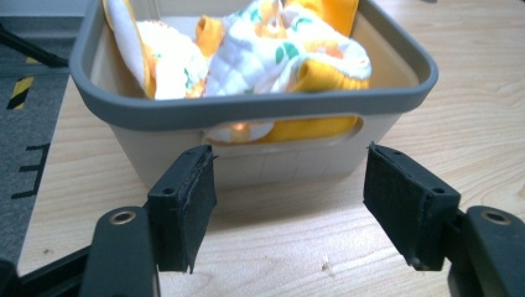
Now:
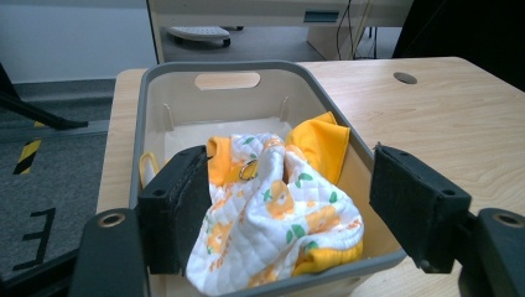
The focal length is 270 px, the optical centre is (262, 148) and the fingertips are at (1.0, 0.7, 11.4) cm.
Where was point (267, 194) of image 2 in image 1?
[255, 13]
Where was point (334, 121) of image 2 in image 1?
out of view
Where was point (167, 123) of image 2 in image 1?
[153, 10]
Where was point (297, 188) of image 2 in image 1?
[294, 32]
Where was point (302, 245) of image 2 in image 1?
[295, 65]
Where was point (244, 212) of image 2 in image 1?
[226, 31]
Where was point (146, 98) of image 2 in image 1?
out of view
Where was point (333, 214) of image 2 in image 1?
[335, 47]
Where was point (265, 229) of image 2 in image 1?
[250, 44]
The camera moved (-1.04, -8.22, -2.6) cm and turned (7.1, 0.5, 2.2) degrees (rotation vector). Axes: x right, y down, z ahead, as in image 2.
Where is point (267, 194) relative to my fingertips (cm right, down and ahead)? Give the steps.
Match in image 1: (255, 13)
Lens distortion: small
Without the rotation = (255, 13) rotated by (-7.1, -0.5, -2.2) degrees = (249, 53)
Parallax in y = 53 - 194 = -141 px
Pixels from centre = 53 - 148 = -95 px
Depth = (focal length * move down - pixels from centre * move ahead) / parallax = (270 * (-8.22) - (-95) * (-2.6)) / (-141) = (-2219.4 - 247) / (-141) = -2466.4 / (-141) = 17.5 cm
Right of the camera = (x - centre x) * depth / focal length = (267 - 262) * 17.5 / 270 = 0.3 cm
Down from the camera = (y - centre y) * depth / focal length = (194 - 148) * 17.5 / 270 = 3.0 cm
Offset = (right, down, depth) - fingertips = (0.3, 3.0, 17.5) - (1.0, 0.7, 11.4) = (-0.7, 2.3, 6.1) cm
Between the fingers? no
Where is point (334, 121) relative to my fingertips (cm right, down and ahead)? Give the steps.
Match in image 1: out of view, so can't triangulate
Depth ~ 27.1 cm
Right of the camera = (x - centre x) * depth / focal length = (334 - 262) * 27.1 / 270 = 7.2 cm
Down from the camera = (y - centre y) * depth / focal length = (121 - 148) * 27.1 / 270 = -2.7 cm
Offset = (right, down, depth) - fingertips = (7.2, -2.7, 27.1) - (1.0, 0.7, 11.4) = (6.2, -3.4, 15.7) cm
Between the fingers? no
